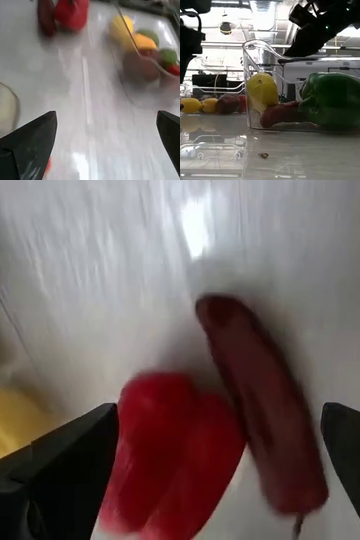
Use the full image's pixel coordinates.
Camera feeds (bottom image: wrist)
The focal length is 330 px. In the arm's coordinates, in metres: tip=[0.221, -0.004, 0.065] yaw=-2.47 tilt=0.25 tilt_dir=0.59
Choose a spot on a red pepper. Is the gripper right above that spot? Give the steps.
Red pepper: at (167, 450)
Where the gripper would land: (236, 375)
Gap right in the picture ≈ -0.024 m
Gap up in the picture ≈ -0.025 m
Picture right, in the arm's axes = (cos(yaw), sin(yaw)) = (cos(-2.47), sin(-2.47)) = (-0.783, -0.622)
Picture up, in the arm's axes = (-sin(yaw), cos(yaw)) = (0.622, -0.783)
Move = gap right * picture right + gap up * picture up = -0.024 * (-0.783, -0.622) + (-0.025) * (0.622, -0.783) = (0.003, 0.035) m
New position = tip + move = (0.221, -0.004) + (0.003, 0.035) = (0.224, 0.031) m
Distance to move = sqrt(0.003^2 + 0.035^2) = 0.035 m
Lined up (within 0.02 m)? 0.035 >= 0.02, so no
